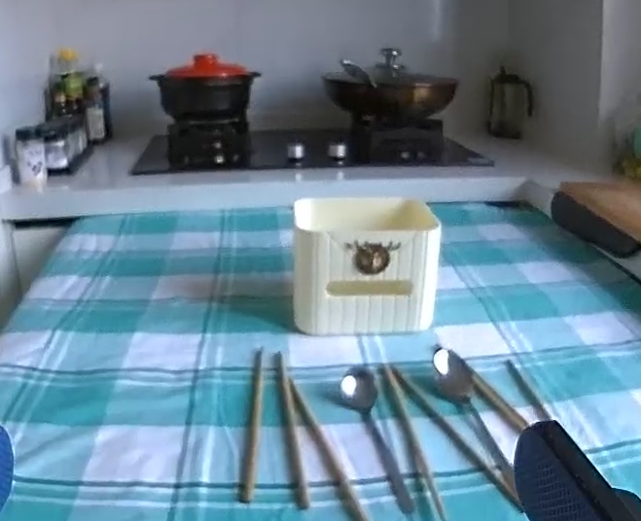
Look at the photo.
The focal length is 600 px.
> Depth-wise, which is further back, pixel column 110, row 35 or the cream utensil holder near column 366, row 267?
Options: pixel column 110, row 35 | the cream utensil holder near column 366, row 267
pixel column 110, row 35
> Depth-wise, which is further back, pixel column 571, row 159 or pixel column 135, row 382?
Options: pixel column 135, row 382 | pixel column 571, row 159
pixel column 571, row 159
> Depth-wise, which is further back, pixel column 384, row 347 or pixel column 339, row 50?
Options: pixel column 384, row 347 | pixel column 339, row 50
pixel column 339, row 50
